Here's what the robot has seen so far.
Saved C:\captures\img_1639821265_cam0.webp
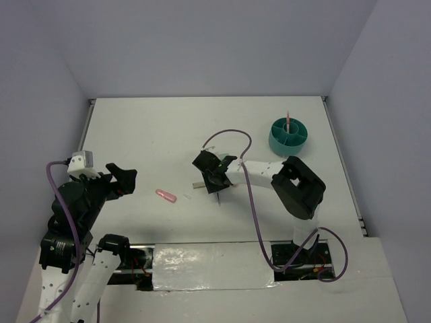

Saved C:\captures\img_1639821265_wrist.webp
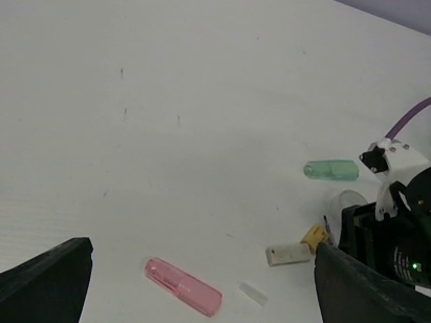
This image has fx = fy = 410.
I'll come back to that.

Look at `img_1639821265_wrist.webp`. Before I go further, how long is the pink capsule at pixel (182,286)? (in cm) I'd guess 8.6 cm.
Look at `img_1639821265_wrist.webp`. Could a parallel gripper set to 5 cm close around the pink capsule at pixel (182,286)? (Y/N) Y
